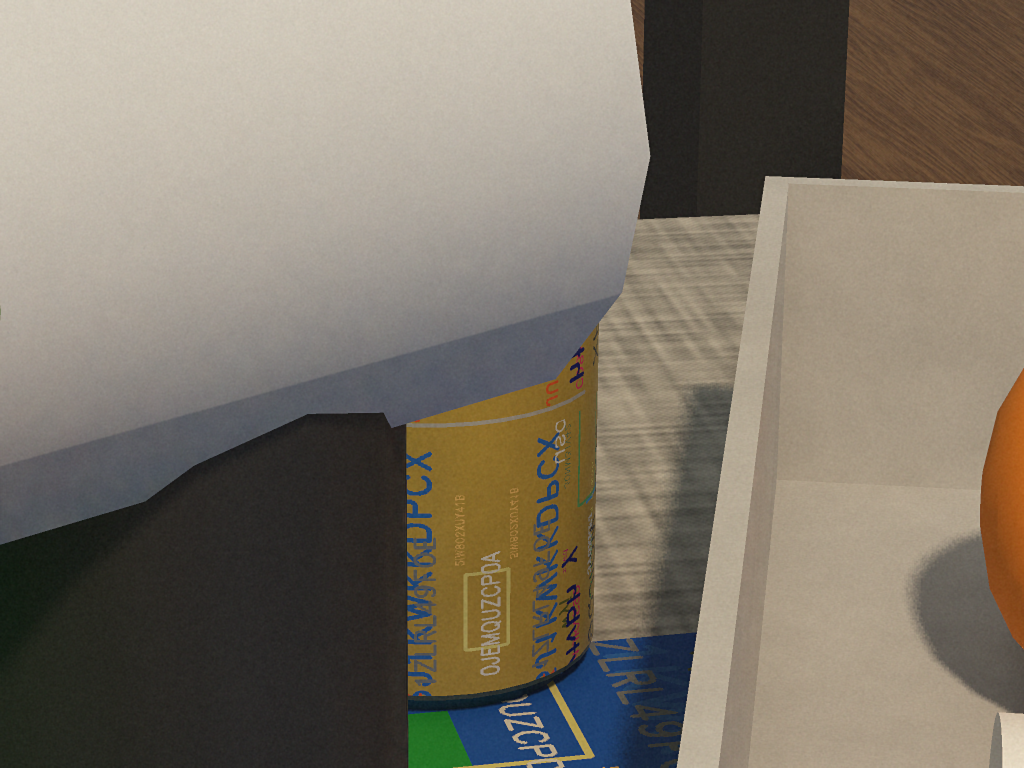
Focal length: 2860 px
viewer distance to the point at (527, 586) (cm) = 56
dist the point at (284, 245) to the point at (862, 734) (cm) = 31
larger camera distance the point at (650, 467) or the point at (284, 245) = point at (650, 467)
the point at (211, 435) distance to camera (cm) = 27
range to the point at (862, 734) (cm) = 55
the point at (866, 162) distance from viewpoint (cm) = 344
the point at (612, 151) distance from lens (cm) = 29
